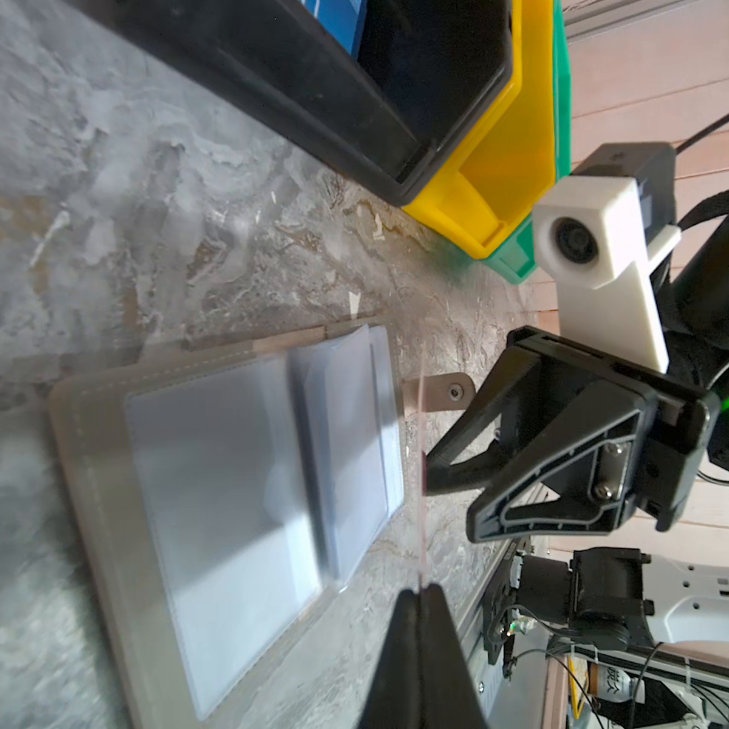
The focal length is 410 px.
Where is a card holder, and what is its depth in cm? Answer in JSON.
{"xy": [94, 504], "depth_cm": 9.7}
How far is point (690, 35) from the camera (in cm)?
64.2
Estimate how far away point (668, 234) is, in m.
0.156
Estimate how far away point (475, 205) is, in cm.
23.8
